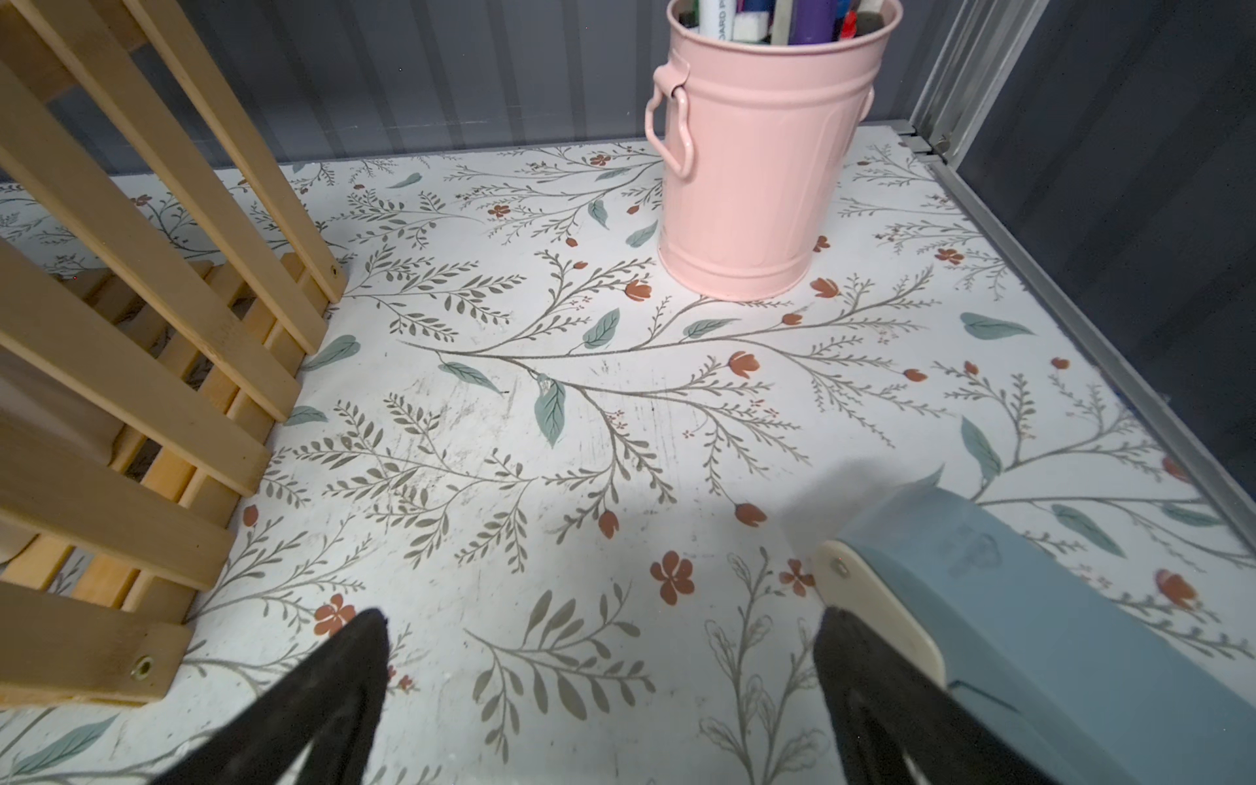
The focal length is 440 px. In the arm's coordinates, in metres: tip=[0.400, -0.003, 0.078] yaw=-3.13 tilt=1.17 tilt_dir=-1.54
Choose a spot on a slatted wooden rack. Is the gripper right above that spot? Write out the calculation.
Slatted wooden rack: pixel (98, 644)
Where the gripper would land: (622, 692)
Error right in the image ≈ -0.164 m
Error up in the image ≈ 0.007 m
Image right, in the arm's axes = (cos(yaw), sin(yaw)) = (cos(-3.13), sin(-3.13)) = (-1.000, -0.012)
Image up, in the arm's axes = (-sin(yaw), cos(yaw)) = (0.012, -1.000)
Move = error right × image right + error up × image up = -0.164 × (-1.000, -0.012) + 0.007 × (0.012, -1.000) = (0.164, -0.005) m
New position = tip + move = (0.400, -0.003) + (0.164, -0.005) = (0.564, -0.008) m
Distance to move = √(0.164² + (-0.005)²) = 0.164 m
Lined up (within 0.02 m)? 0.164 ≥ 0.02, so no
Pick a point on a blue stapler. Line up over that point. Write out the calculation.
Blue stapler: pixel (970, 644)
Where the gripper would land: (622, 692)
Error right in the image ≈ 0.093 m
Error up in the image ≈ 0.005 m
Image right, in the arm's axes = (cos(yaw), sin(yaw)) = (cos(-3.13), sin(-3.13)) = (-1.000, -0.012)
Image up, in the arm's axes = (-sin(yaw), cos(yaw)) = (0.012, -1.000)
Move = error right × image right + error up × image up = 0.093 × (-1.000, -0.012) + 0.005 × (0.012, -1.000) = (-0.093, -0.006) m
New position = tip + move = (0.400, -0.003) + (-0.093, -0.006) = (0.307, -0.009) m
Distance to move = √((-0.093)² + (-0.006)²) = 0.093 m
Lined up already (within 0.02 m)? 0.093 ≥ 0.02, so no
